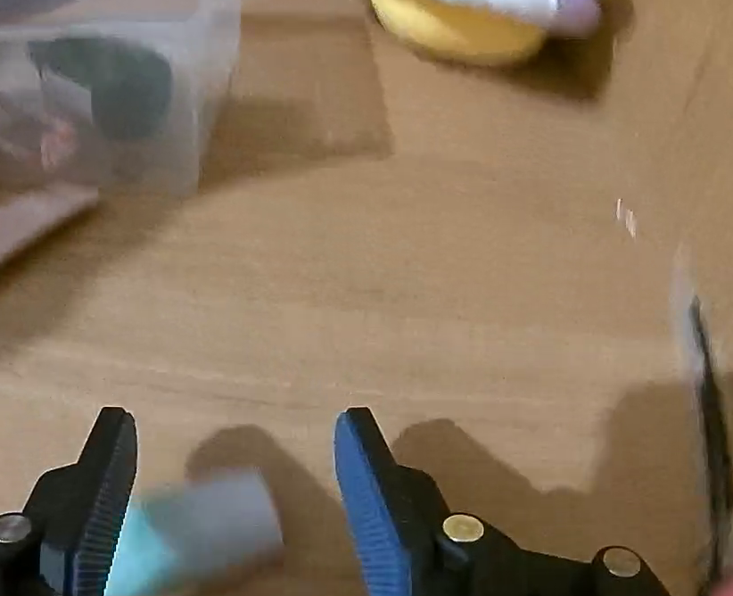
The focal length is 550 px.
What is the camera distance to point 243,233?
7.66 inches

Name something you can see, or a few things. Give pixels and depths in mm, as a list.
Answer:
- blurred teal tube (193, 540): 113 mm

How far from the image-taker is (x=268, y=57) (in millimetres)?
295

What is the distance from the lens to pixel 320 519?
0.131 m

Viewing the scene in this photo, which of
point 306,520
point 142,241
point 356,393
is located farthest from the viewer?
point 142,241

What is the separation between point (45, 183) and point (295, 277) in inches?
4.50

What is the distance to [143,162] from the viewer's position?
192 millimetres

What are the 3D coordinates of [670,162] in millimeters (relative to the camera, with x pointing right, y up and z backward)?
(154, 63, -237)

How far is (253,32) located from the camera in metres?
0.320

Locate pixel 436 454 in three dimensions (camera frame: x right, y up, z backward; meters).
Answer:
(0.021, -0.043, -0.149)

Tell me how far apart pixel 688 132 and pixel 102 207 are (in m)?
0.263

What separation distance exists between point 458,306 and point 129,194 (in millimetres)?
132

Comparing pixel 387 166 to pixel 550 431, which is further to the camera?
pixel 387 166

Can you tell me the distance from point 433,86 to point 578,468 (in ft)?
0.724

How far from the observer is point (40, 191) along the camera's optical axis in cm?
19.0

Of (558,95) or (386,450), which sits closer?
(386,450)

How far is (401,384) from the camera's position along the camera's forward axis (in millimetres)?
163

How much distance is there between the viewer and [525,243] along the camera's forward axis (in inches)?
8.50
